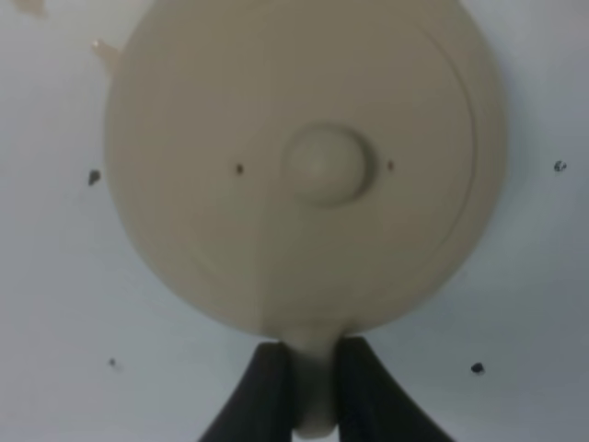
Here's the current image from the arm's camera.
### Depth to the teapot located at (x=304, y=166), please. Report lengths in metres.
0.152

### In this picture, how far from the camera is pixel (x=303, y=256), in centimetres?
16.2

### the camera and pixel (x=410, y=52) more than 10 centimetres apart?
Yes

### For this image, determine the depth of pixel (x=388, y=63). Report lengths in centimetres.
15.3

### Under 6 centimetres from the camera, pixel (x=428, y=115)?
No

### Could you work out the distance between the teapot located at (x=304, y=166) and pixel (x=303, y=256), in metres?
0.027

